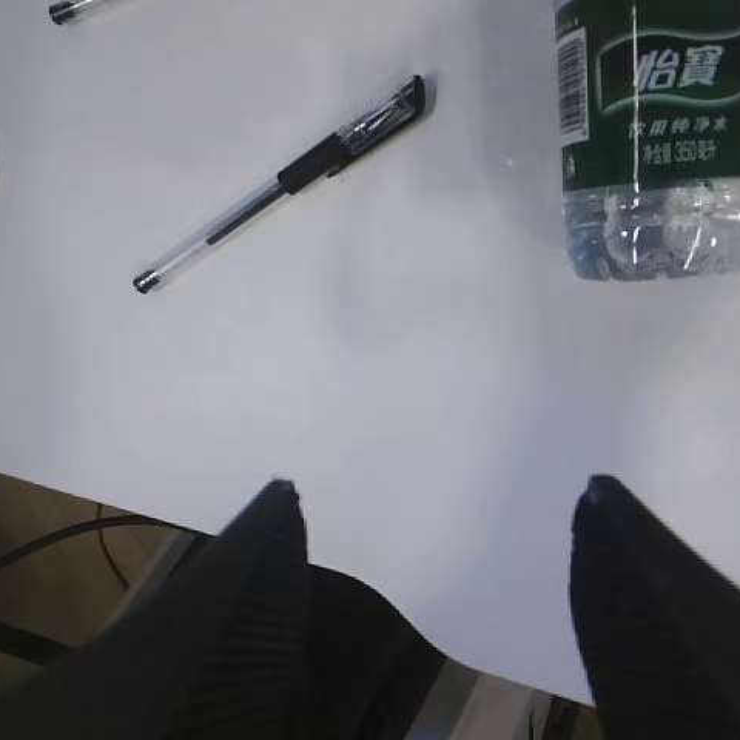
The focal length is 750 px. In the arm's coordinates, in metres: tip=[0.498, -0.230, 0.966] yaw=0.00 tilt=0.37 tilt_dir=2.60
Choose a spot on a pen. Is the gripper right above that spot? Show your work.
Pen: at (384, 122)
Going straight down, the gripper lands at: (572, 307)
Gap right in the picture ~ -0.072 m
Gap up in the picture ~ 0.066 m
Picture right, in the arm's axes = (cos(yaw), sin(yaw)) = (cos(0.00), sin(0.00)) = (1.000, 0.000)
Picture up, in the arm's axes = (-sin(yaw), cos(yaw)) = (0.000, 1.000)
Move = gap right * picture right + gap up * picture up = -0.072 * (1.000, 0.000) + 0.066 * (0.000, 1.000) = (-0.072, 0.066) m
Target = tip + move = (0.498, -0.230) + (-0.072, 0.066) = (0.426, -0.164) m
Distance to move = sqrt((-0.072)**2 + 0.066**2) = 0.098 m
Lined up (within 0.02 m)? 0.098 >= 0.02, so no
